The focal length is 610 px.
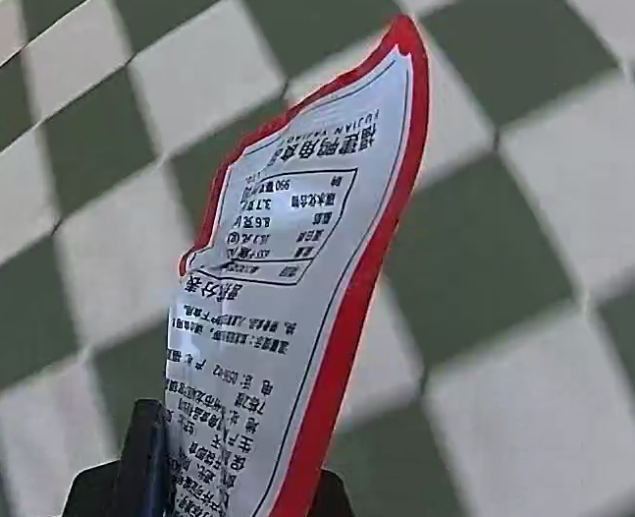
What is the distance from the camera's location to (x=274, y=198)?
0.334ft

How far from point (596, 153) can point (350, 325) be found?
0.713 feet

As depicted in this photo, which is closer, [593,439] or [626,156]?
[593,439]

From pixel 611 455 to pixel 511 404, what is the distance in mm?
48

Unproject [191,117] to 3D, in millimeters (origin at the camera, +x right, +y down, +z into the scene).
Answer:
(-68, -78, 322)

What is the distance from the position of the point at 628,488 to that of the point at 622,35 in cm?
20.4

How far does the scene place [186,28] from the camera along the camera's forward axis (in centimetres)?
34.2

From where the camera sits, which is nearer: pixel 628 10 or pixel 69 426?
pixel 628 10

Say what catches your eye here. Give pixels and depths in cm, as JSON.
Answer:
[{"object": "snack wrapper", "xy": [290, 305], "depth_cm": 8.7}]

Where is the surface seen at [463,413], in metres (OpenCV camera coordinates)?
(0.061, 0.062, 0.238)

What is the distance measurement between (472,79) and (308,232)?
217 mm

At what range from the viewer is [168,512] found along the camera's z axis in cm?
9.1

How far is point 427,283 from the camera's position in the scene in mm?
258

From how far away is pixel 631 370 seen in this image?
0.725ft

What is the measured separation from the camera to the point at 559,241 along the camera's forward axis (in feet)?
0.803

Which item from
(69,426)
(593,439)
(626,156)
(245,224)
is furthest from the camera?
(69,426)

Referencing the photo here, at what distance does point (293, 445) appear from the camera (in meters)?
0.076

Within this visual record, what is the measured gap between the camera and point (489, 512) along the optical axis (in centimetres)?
22.3
